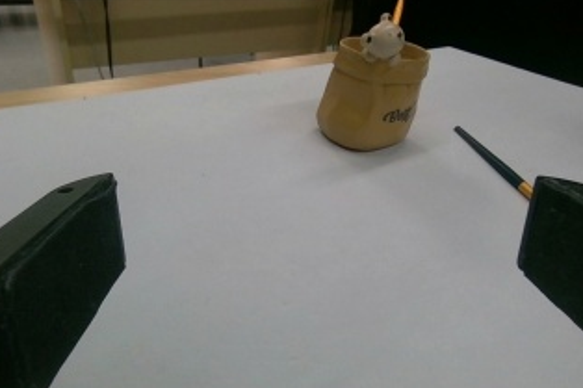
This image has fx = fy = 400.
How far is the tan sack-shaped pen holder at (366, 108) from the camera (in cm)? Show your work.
Real size ≈ 7.2 cm
Edges: (355, 150), (380, 60)
Size in the image = sqrt((380 - 355)^2 + (150 - 60)^2) = 93 px
Depth = focal length * real size / size in the image = 400 * 7.2 / 93 = 31.0 cm
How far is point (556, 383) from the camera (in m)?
0.17
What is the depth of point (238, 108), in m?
0.39
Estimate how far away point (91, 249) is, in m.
0.08
